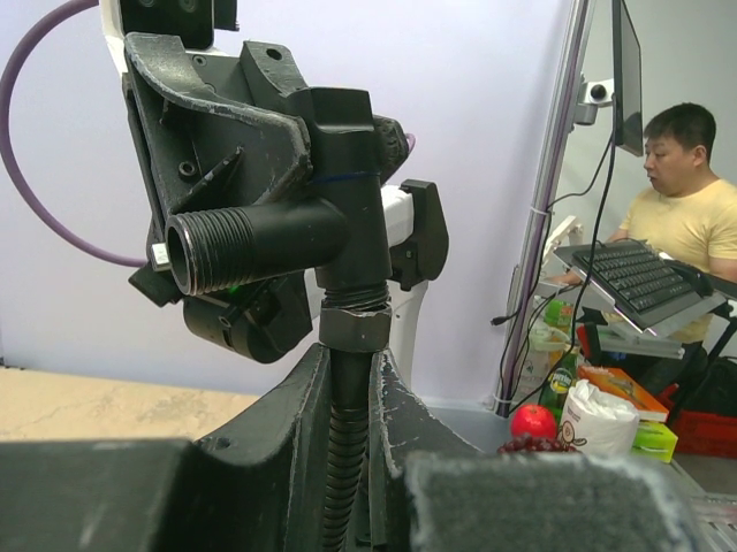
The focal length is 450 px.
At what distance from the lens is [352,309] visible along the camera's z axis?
0.435ft

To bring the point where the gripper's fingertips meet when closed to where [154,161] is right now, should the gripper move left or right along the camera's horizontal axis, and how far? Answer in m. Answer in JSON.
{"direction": "left", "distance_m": 0.076}

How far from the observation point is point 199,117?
0.166 meters

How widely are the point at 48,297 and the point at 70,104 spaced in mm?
382

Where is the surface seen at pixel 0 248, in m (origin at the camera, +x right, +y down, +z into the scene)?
(-0.737, -0.060, 0.871)

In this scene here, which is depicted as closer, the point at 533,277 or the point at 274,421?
the point at 274,421

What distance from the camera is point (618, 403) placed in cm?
75.4

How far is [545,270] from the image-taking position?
0.866 metres

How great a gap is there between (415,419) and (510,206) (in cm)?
80.7

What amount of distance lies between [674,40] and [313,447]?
2.451 m

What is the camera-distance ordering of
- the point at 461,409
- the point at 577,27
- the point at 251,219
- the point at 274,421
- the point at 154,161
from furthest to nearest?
the point at 461,409 > the point at 577,27 > the point at 154,161 > the point at 251,219 > the point at 274,421

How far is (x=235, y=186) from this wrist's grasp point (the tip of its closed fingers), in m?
0.069

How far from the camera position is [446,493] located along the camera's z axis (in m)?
0.031

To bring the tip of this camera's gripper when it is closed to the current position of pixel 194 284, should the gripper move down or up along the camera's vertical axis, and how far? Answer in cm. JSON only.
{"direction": "up", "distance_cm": 2.3}

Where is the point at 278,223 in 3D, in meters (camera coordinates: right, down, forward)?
(-0.025, -0.014, 0.113)

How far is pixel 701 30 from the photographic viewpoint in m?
1.884

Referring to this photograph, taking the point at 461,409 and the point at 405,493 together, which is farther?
the point at 461,409

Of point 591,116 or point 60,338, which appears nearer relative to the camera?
point 591,116

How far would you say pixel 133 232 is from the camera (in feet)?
2.821

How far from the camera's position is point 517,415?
2.647 ft

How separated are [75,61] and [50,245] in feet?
1.138

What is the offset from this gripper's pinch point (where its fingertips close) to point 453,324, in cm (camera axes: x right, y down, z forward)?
(16.3, 6.6, 75.2)

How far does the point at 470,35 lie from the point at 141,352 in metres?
0.877

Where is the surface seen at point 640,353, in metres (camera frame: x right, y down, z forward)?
(0.790, 0.221, 1.327)

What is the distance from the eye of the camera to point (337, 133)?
0.120 metres

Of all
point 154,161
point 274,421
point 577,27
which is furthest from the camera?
point 577,27

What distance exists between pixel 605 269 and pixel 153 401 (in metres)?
0.805
